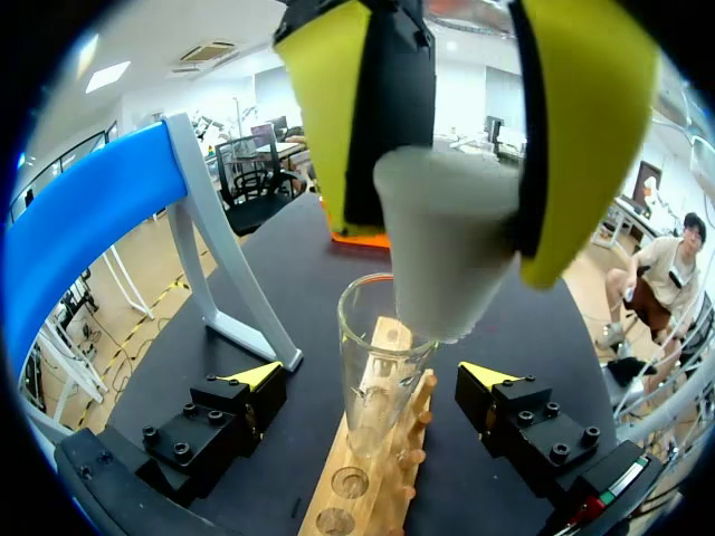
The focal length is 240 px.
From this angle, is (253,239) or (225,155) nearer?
(253,239)

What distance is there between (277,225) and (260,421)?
1.631 feet

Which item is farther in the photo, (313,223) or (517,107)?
(517,107)

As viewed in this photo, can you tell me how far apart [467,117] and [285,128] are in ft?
13.362

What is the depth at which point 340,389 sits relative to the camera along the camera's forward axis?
23.1 cm

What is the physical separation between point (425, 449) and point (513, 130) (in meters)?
5.628

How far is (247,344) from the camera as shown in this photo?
25.0 centimetres

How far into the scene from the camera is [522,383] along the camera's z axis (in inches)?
2.70

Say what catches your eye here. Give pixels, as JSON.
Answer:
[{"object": "white tapered stopper", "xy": [447, 247]}, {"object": "clear glass test tube", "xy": [380, 370]}]

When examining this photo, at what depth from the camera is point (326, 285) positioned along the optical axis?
354mm

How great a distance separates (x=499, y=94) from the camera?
319.6 centimetres

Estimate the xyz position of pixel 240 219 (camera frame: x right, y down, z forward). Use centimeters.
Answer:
(-77.2, -35.7, 125.7)

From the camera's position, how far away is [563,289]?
354 mm

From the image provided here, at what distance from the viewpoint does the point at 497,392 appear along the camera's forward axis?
0.222 feet

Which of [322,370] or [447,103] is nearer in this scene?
[322,370]

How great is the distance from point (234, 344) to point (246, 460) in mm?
150

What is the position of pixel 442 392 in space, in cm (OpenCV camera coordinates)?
(8.1, 12.4, 22.6)

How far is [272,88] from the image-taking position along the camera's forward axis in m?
3.965
